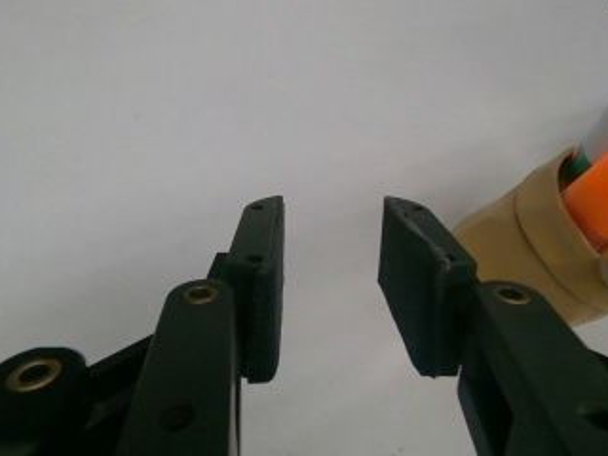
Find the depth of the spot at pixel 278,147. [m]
I'd say 0.228m.
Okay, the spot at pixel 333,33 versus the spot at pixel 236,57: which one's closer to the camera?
The spot at pixel 236,57, by the look of it.
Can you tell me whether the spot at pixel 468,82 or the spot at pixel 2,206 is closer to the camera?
Should be the spot at pixel 2,206.
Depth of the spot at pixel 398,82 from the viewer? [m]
It's about 0.286m away.
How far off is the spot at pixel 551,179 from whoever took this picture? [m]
I'd estimate 0.161m.
